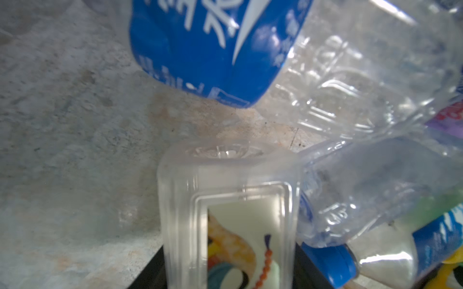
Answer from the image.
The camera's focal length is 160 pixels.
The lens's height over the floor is 10.6 cm.
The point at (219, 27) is 5.8 cm above the floor.
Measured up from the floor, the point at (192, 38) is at 5.5 cm.
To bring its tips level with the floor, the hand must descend 2.7 cm.
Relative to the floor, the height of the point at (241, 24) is 6.0 cm.
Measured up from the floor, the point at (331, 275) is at 4.0 cm.
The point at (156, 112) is 0.0 cm above the floor.
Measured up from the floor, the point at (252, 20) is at 6.0 cm.
